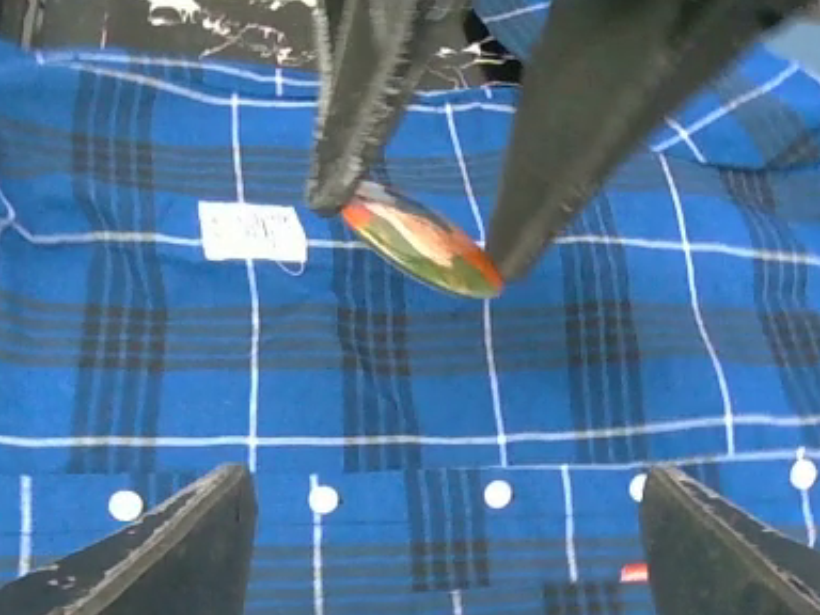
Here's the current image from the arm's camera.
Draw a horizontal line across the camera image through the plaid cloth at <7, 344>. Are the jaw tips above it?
No.
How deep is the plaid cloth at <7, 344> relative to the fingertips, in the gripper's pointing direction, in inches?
Roughly 7.0 inches.
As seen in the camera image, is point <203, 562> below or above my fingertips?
Below.
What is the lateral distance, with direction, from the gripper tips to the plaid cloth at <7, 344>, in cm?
20.3 centimetres left.
